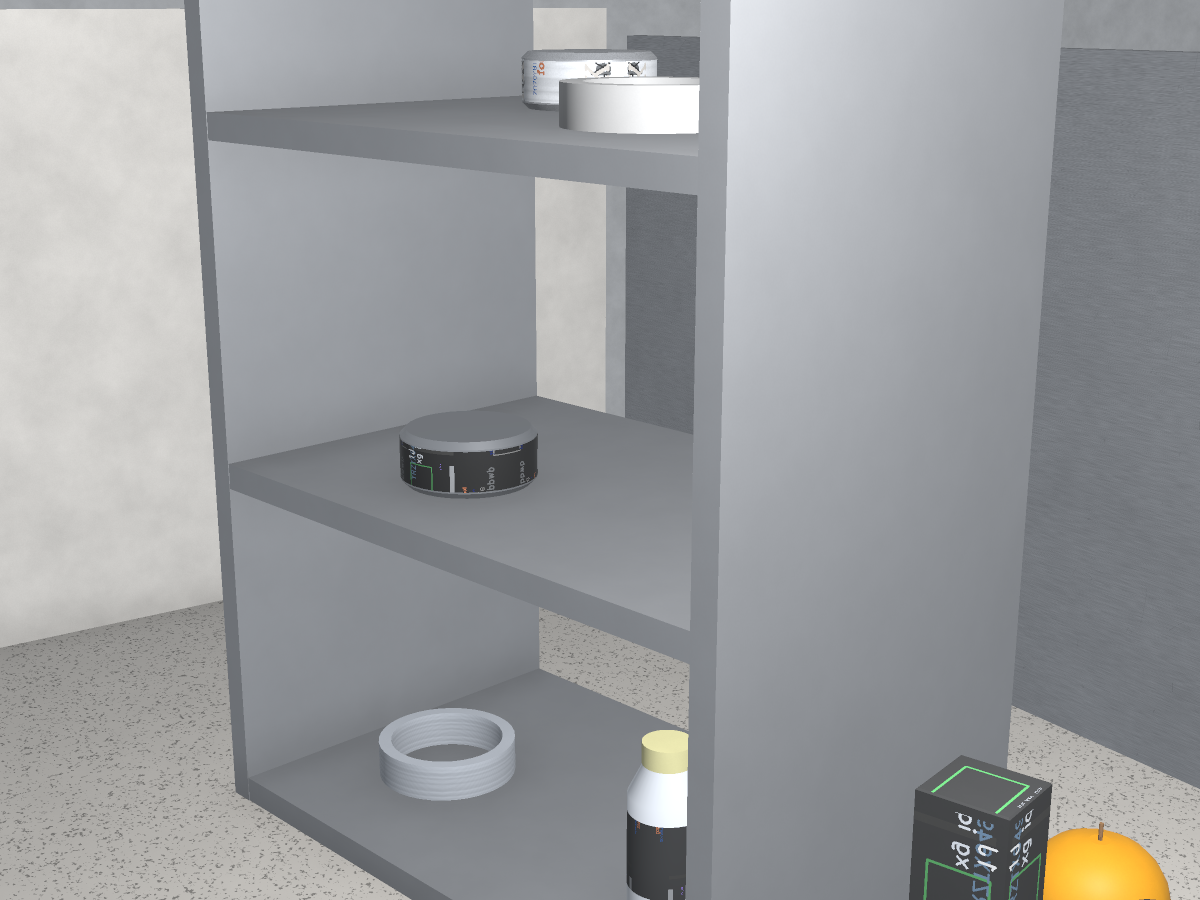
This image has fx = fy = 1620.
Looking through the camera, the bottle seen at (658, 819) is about 909 millimetres away.
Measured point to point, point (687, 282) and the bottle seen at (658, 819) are 782 millimetres apart.
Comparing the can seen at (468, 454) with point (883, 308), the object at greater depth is the can seen at (468, 454).
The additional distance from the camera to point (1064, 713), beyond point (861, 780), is 414 millimetres.
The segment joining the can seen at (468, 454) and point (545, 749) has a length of 282 millimetres.
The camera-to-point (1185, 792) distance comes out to 1118 millimetres.
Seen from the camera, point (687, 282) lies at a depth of 1595 millimetres.
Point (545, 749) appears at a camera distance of 1143 millimetres.
